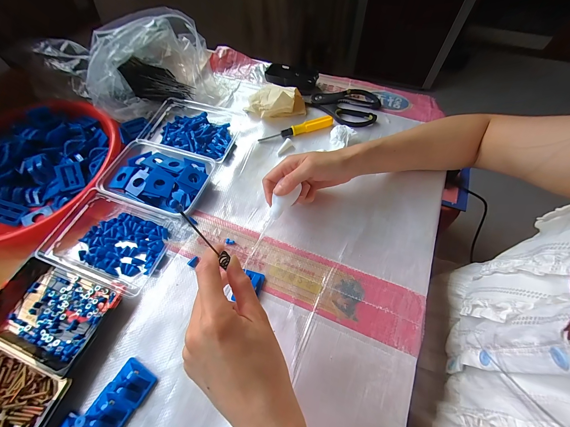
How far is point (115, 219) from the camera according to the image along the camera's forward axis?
0.387 meters

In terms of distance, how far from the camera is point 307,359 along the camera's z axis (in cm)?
28.6

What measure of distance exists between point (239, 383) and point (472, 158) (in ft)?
1.452

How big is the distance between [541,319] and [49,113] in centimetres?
75.4

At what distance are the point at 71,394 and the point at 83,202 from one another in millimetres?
259

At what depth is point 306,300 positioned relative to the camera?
32.1 centimetres

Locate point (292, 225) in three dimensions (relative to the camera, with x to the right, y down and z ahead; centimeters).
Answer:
(1.2, 1.9, 37.4)

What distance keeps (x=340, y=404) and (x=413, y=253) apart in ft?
0.699

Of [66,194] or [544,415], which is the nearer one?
[544,415]

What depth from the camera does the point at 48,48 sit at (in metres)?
0.429

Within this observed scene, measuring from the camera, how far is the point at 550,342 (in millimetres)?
197

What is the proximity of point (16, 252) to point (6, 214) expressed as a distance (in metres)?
0.069

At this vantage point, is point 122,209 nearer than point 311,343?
No

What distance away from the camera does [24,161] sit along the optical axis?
407 mm

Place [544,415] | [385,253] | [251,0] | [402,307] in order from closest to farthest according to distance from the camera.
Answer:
[544,415] → [402,307] → [385,253] → [251,0]

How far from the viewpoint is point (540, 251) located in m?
0.252

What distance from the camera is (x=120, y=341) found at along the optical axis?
311 mm

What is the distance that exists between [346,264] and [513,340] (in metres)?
0.178

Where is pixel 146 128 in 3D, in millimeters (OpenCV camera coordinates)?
(-274, -168, 478)

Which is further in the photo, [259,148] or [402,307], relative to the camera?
[259,148]

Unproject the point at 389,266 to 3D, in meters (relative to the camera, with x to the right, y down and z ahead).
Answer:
(0.146, 0.074, 0.336)

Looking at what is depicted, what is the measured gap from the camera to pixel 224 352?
0.571 ft

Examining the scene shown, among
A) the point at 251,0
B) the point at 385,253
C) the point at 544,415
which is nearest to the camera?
the point at 544,415
